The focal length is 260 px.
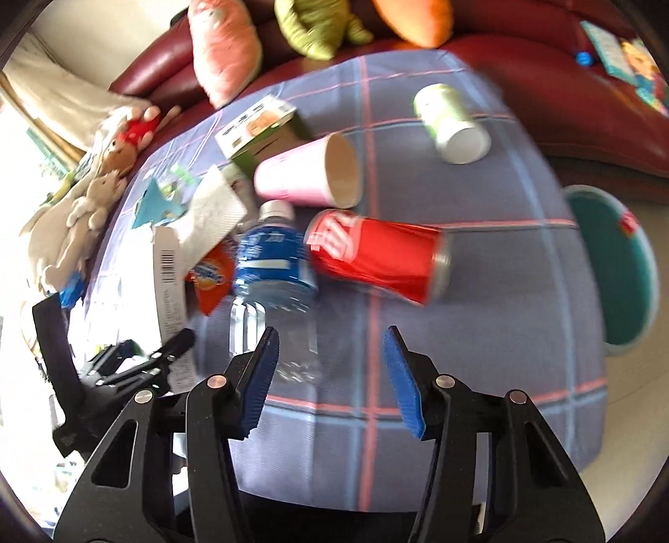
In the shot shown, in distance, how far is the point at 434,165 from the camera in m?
0.235

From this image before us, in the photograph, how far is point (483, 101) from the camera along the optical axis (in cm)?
24.9

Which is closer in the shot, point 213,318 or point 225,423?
point 225,423

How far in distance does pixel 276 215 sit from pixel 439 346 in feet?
0.561

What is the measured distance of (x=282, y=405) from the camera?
0.192m

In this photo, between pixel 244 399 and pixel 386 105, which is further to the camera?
pixel 386 105

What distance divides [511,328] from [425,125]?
0.802ft

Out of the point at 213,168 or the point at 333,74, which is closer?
the point at 213,168

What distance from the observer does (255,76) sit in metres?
0.685

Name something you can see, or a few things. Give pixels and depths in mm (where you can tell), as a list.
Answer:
- red can (376, 255): 160 mm
- round teal container (615, 267)
- bottle (272, 259): 182 mm

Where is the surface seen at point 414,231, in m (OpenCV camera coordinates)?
(0.054, -0.024, 0.157)

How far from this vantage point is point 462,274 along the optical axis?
186 mm

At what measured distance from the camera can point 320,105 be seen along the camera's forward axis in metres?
0.351

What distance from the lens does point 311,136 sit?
295mm

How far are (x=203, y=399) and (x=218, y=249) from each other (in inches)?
7.87

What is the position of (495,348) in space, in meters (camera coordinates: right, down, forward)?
(0.121, 0.058, 0.155)

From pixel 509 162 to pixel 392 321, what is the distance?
20.8 centimetres

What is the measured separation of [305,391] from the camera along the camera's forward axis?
19.1cm
